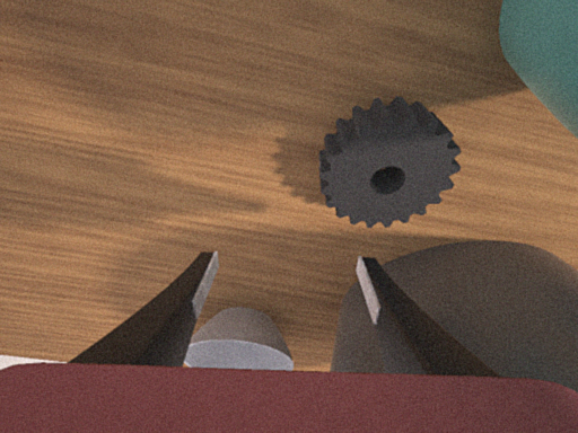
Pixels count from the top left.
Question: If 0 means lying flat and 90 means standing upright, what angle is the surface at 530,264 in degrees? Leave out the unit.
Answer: 76

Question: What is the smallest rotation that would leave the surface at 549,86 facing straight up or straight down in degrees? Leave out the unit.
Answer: 82

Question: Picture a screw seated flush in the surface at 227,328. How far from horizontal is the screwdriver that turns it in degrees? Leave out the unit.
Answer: 27

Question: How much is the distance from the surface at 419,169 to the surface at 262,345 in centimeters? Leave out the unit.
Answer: 16.0

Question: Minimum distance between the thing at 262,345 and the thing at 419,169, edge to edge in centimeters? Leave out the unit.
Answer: 12.0

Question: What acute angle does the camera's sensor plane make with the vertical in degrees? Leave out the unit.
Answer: 47

